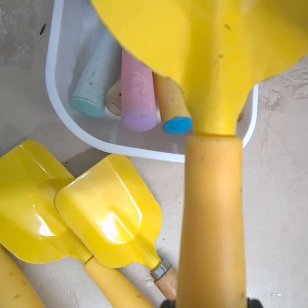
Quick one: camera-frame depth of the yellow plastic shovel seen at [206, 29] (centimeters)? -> 7.6 centimeters
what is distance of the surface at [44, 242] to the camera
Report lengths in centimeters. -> 22.5 centimeters
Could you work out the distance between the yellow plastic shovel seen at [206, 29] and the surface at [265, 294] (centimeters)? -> 27.9 centimeters
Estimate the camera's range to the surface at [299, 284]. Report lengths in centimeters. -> 26.4 centimeters
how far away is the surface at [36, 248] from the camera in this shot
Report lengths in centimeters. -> 22.2 centimeters
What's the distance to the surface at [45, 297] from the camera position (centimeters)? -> 22.7 centimeters
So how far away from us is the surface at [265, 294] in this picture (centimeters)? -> 25.6 centimeters
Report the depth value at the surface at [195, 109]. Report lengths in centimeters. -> 7.6 centimeters
